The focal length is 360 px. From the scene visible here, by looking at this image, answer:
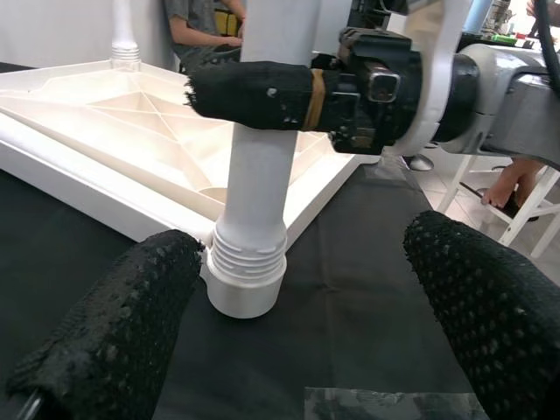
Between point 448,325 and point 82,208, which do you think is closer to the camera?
point 448,325

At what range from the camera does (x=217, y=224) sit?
23.4 centimetres

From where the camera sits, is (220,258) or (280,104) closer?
(280,104)

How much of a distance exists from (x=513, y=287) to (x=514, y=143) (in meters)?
0.16

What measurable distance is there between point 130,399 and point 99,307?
17 mm

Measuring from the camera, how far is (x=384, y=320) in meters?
0.28

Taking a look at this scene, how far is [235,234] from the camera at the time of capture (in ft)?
0.73

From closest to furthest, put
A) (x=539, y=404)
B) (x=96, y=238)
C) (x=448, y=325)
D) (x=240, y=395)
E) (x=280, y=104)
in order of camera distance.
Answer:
(x=539, y=404), (x=448, y=325), (x=280, y=104), (x=240, y=395), (x=96, y=238)

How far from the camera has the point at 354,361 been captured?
0.789ft

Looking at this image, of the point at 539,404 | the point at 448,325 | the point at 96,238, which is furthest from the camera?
the point at 96,238

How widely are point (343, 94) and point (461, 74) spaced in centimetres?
6.5

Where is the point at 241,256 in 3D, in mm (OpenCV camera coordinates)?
(-26, 31, 227)

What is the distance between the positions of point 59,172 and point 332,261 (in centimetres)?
25.4

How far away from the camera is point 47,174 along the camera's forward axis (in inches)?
12.51

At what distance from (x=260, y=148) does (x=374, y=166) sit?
37.7 centimetres

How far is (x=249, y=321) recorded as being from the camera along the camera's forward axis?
0.830 feet

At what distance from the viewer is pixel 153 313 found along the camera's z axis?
2.77 inches

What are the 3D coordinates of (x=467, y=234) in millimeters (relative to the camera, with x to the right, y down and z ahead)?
(44, 7, 84)

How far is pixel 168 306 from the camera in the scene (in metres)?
0.08

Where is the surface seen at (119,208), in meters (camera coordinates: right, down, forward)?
(-0.131, 0.001, 0.287)

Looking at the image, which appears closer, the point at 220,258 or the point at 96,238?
the point at 220,258

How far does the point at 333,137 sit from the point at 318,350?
0.15 m

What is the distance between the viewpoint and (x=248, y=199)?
8.19 inches
